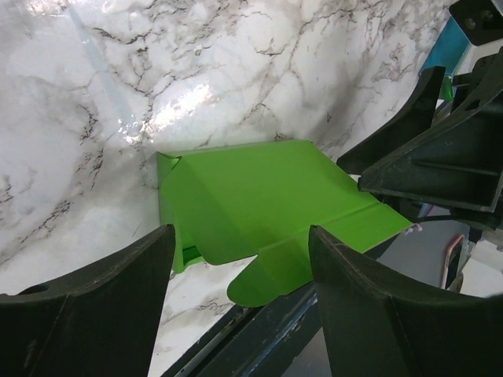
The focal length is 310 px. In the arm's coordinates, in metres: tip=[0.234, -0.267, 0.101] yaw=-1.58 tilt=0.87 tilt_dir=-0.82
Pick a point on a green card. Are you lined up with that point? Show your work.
Green card: at (240, 202)
Spot straight below the gripper: (215, 218)
Offset right in the picture ≈ 0.017 m
Offset up in the picture ≈ 0.004 m
Picture right, in the arm's axes = (cos(yaw), sin(yaw)) = (cos(-1.58), sin(-1.58)) = (-0.009, -1.000)
Picture up, in the arm's axes = (-sin(yaw), cos(yaw)) = (1.000, -0.009)
Move = offset right × picture right + offset up × picture up = 0.017 × (-0.009, -1.000) + 0.004 × (1.000, -0.009) = (0.004, -0.017) m
Goal = tip + move = (0.234, -0.267) + (0.004, -0.017) = (0.238, -0.284) m
Distance to move = √(0.004² + (-0.017)²) = 0.017 m
Lined up (within 0.02 m)? 0.017 < 0.02, so yes
